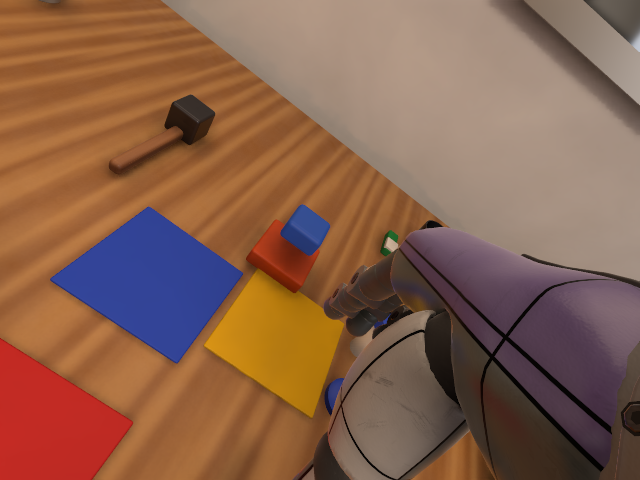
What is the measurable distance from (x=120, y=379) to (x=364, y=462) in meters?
0.309

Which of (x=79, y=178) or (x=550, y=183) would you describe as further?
(x=550, y=183)

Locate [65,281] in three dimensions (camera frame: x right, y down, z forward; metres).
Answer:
(-0.237, 0.039, 0.349)

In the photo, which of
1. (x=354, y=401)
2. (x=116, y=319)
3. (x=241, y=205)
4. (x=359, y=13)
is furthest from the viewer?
(x=359, y=13)

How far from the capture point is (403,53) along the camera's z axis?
0.780 metres

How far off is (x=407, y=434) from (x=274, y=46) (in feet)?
2.998

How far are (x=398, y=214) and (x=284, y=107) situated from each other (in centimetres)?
33.2

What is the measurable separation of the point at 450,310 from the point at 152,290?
36.8cm

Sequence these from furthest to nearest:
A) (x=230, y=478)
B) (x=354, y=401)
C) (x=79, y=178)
(x=79, y=178)
(x=230, y=478)
(x=354, y=401)

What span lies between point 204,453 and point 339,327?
0.733ft

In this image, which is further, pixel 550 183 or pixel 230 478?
pixel 550 183

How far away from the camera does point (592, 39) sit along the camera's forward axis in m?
0.639

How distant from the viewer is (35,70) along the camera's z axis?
48.9cm

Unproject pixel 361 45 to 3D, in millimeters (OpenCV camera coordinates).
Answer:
(88, -413, 796)

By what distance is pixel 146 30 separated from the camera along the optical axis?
2.266 ft

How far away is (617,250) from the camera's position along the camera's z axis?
874 millimetres

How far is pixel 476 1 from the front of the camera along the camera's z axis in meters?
0.697

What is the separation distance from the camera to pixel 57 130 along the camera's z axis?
1.479ft

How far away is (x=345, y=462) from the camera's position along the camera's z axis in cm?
9.4

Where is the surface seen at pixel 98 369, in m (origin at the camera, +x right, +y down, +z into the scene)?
(-0.191, 0.112, 0.324)

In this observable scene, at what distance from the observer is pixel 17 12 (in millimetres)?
536

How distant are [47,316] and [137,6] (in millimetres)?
663

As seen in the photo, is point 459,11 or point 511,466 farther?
point 459,11
